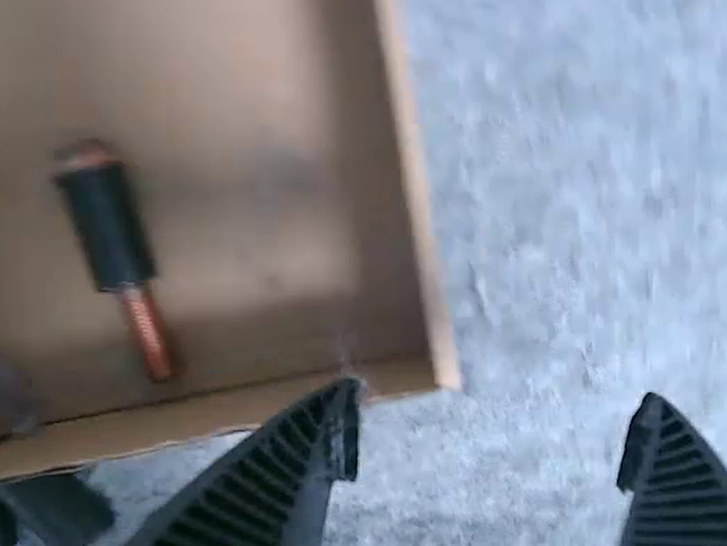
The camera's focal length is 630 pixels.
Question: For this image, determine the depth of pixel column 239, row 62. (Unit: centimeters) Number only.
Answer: 20.2

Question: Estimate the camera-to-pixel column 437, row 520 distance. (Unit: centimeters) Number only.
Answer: 20.5

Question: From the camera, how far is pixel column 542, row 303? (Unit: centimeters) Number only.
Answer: 19.9

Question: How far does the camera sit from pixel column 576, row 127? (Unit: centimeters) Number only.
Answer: 19.6

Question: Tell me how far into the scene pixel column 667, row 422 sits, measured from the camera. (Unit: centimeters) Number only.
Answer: 10.5

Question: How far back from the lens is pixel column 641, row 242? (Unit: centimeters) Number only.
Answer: 19.6

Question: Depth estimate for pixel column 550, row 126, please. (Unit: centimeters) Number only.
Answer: 19.7

